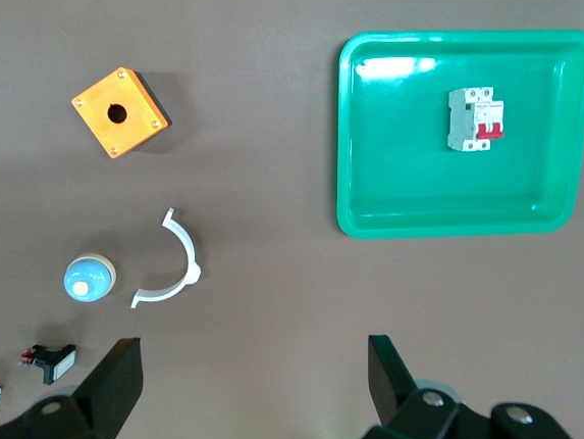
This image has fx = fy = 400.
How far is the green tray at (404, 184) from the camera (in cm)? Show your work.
True span ≈ 26.2 cm
Edges: (467, 32), (467, 234)
Apparent span = 234 - 32 = 202 px
Depth = focal length * true span / apparent span = 400 * 26.2 / 202 = 51.9 cm
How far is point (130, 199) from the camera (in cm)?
53.2
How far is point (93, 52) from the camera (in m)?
0.484
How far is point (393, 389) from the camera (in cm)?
11.5
